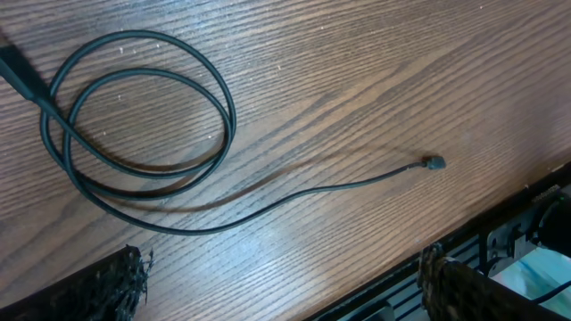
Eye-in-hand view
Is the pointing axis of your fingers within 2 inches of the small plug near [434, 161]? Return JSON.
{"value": false}
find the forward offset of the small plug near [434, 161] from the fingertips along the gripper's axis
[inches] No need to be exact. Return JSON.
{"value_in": 7}
